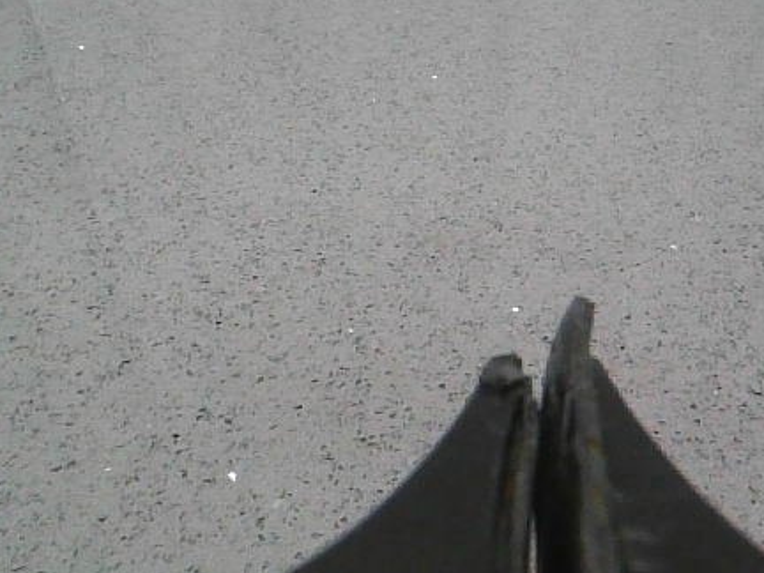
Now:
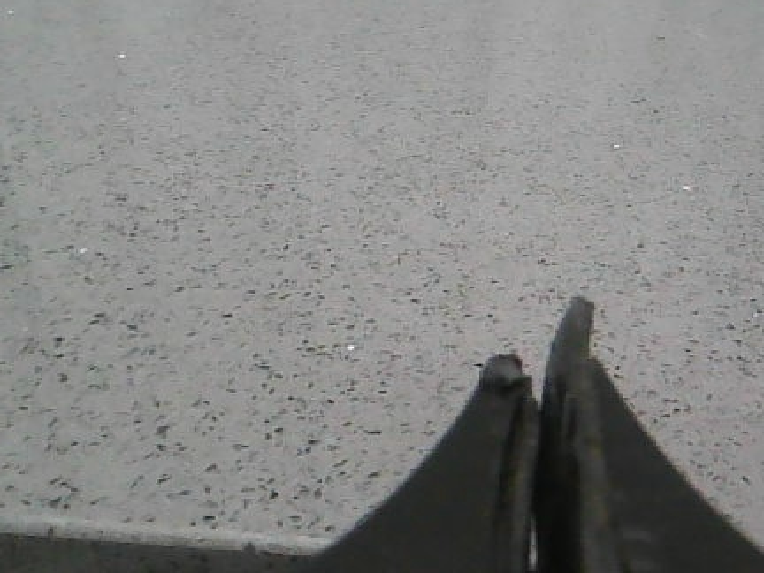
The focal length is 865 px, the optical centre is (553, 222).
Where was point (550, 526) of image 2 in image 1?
on the gripper
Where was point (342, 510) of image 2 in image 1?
hidden
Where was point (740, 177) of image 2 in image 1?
[723, 225]
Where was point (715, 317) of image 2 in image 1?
[683, 389]
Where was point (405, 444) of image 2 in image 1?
hidden
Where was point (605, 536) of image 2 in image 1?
on the gripper
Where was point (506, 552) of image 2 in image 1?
on the gripper
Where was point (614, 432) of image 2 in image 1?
on the gripper
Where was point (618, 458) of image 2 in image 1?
on the gripper
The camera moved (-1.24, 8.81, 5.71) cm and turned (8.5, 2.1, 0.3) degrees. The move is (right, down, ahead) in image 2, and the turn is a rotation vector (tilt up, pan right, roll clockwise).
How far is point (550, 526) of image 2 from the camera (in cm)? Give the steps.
Same point in image 1: it moves with the camera, so can't triangulate
Depth ~ 9.9 cm
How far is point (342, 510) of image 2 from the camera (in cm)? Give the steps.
Same point in image 1: hidden, so can't triangulate
Depth ~ 19.5 cm
